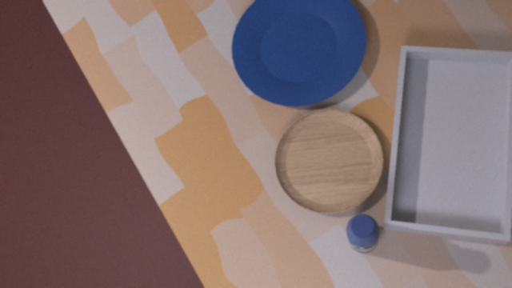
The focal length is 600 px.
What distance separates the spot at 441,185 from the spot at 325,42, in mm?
307 millimetres
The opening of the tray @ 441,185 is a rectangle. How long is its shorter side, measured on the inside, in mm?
158 millimetres
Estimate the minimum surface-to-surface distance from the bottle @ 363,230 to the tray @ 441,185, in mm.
11 millimetres
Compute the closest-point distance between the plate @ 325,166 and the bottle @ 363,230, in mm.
23 millimetres
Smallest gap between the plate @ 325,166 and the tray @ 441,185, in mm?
10 millimetres
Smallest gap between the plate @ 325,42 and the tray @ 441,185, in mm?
56 millimetres
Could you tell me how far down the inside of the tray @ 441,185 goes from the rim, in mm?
29 millimetres
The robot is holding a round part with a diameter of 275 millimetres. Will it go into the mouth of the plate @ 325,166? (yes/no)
no
